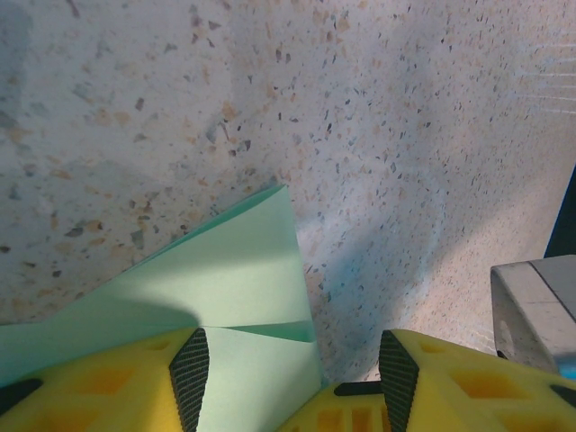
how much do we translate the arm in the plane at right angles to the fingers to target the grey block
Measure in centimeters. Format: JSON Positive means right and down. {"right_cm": 6.0, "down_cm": -1.4}
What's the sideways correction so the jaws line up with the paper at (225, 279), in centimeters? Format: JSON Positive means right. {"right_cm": -1.8}
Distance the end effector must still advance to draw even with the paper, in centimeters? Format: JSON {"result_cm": 0.9}
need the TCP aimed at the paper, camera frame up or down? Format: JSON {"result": "up"}
